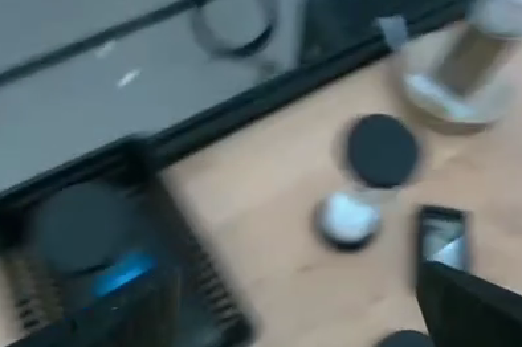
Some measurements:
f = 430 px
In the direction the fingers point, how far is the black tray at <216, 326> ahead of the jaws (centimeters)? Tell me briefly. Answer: 13.7cm or so.
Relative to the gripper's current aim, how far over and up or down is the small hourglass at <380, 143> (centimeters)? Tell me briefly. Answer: It needs 5.5cm to the right and 0.7cm up.
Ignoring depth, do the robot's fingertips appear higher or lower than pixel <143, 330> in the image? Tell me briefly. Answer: In the image, the robot's fingertips appear higher than pixel <143, 330>.
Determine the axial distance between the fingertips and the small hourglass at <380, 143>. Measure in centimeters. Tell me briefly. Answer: 12.7cm in the pointing direction.
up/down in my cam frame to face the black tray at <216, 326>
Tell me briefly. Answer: Go down.
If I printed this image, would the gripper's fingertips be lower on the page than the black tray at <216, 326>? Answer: No.
